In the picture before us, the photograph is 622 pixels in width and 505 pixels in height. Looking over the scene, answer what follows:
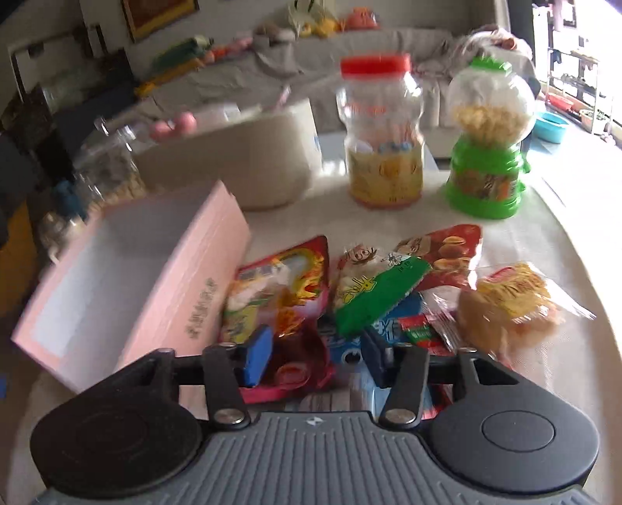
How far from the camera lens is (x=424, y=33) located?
1.30 metres

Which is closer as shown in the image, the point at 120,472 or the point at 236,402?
the point at 120,472

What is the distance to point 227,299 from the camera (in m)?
0.23

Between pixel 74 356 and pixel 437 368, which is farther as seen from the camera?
pixel 74 356

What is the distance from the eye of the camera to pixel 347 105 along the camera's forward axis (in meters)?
0.24

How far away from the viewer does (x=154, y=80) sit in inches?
66.65

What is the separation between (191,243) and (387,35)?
6.250ft

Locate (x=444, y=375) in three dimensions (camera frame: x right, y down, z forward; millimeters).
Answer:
(41, 36, 82)

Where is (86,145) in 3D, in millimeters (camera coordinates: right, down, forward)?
(-1554, -798, 1392)

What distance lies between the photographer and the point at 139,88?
1729mm

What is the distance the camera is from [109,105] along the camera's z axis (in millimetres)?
1573

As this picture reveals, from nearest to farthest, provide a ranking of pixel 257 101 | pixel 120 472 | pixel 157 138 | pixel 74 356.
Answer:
pixel 120 472
pixel 74 356
pixel 157 138
pixel 257 101

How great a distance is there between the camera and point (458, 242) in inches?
7.82

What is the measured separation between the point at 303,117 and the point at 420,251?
18.7 centimetres

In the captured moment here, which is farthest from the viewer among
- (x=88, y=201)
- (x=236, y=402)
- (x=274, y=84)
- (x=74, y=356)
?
(x=274, y=84)

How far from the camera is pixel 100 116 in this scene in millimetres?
1511

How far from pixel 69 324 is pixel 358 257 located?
32.2 cm

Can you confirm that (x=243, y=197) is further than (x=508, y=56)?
No

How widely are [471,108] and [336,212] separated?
17.1 cm

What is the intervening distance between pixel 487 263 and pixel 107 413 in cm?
25.3

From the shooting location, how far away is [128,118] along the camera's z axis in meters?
1.59

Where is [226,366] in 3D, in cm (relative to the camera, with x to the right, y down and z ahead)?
(-2.6, 3.0, 7.8)
